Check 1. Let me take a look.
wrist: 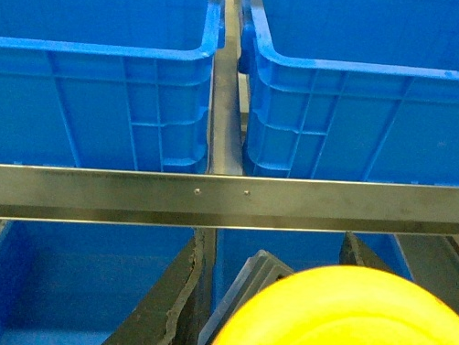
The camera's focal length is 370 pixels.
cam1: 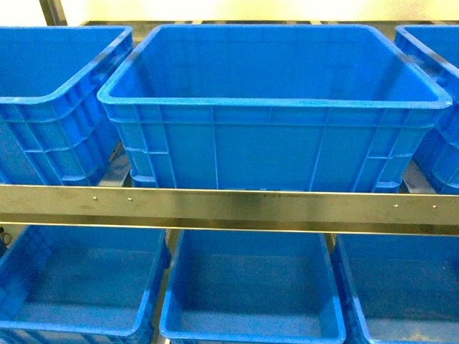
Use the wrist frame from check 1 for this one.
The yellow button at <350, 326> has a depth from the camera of 6.7 cm.
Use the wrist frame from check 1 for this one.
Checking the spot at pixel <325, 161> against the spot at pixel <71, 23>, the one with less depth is the spot at pixel <325, 161>.
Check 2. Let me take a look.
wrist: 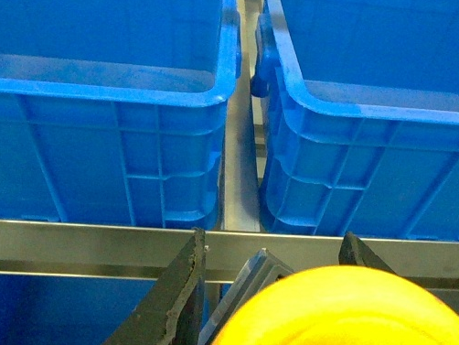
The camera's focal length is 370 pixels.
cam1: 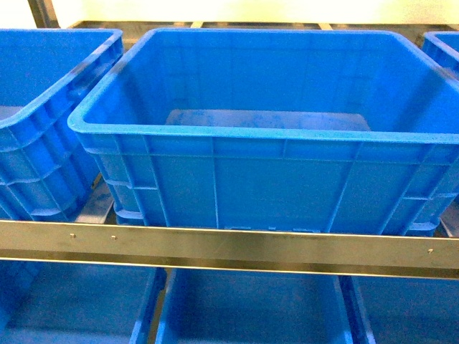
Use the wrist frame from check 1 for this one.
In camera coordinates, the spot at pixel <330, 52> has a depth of 64.6 cm.
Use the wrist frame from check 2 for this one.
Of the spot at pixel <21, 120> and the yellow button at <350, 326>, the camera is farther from the spot at pixel <21, 120>.
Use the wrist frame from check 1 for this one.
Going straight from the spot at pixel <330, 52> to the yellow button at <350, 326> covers 64.8 cm.
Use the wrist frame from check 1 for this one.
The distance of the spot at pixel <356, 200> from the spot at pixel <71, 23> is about 53.1 cm.
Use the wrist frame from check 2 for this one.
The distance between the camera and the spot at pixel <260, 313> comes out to 6.6 cm.
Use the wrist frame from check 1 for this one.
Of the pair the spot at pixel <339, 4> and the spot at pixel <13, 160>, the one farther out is the spot at pixel <339, 4>.
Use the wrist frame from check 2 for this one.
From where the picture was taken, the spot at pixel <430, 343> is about 6.5 cm away.
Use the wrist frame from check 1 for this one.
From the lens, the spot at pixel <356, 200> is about 44.7 cm away.
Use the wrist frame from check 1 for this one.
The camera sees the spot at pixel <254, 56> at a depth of 41.3 cm.
